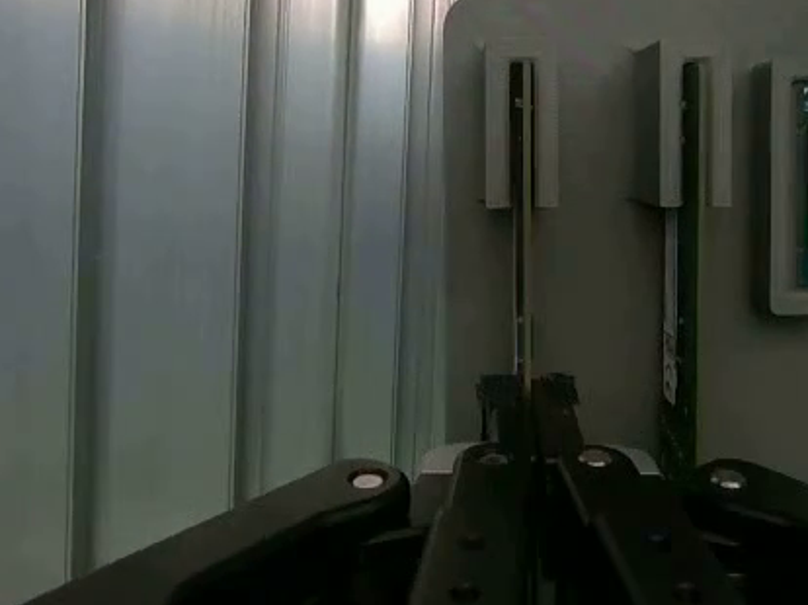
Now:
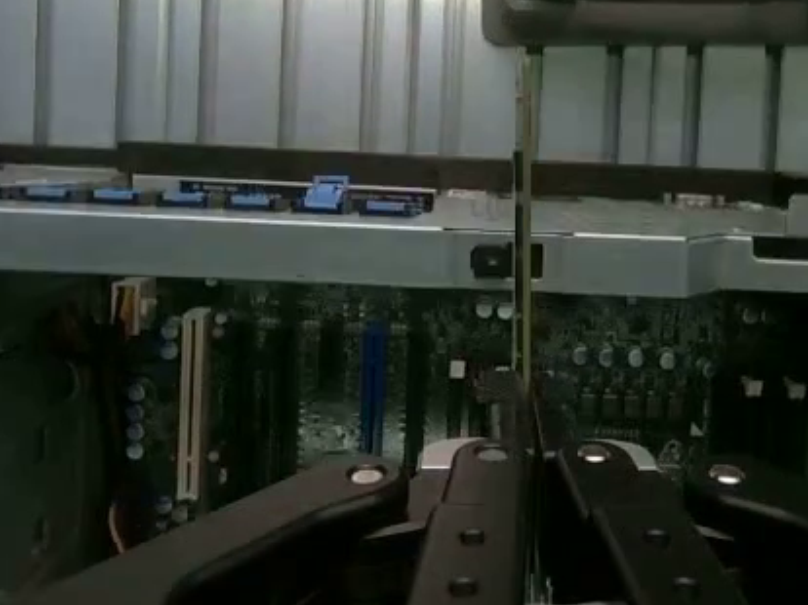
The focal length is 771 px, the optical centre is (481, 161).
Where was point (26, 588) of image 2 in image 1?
out of view
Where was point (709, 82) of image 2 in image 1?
out of view
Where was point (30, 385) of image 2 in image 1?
out of view
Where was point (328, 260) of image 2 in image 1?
out of view
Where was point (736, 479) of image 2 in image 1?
on the gripper
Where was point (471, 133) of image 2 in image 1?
out of view
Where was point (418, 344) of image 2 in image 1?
out of view
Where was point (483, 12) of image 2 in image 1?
out of view
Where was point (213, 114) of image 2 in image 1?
out of view
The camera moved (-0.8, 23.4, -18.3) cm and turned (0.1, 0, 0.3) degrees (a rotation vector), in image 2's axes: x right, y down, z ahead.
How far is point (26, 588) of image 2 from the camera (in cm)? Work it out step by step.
In image 1: out of view, so can't triangulate
Depth by eye ≈ 29.7 cm
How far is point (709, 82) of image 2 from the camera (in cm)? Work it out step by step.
In image 1: out of view, so can't triangulate
Depth by eye ≈ 38.0 cm
